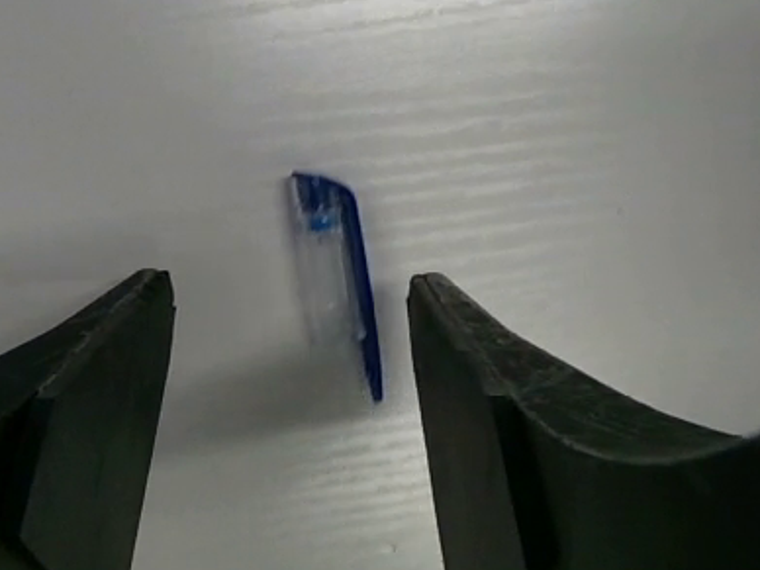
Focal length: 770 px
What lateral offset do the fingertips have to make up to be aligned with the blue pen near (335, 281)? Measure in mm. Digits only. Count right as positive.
10
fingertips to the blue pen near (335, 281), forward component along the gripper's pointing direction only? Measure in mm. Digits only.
6
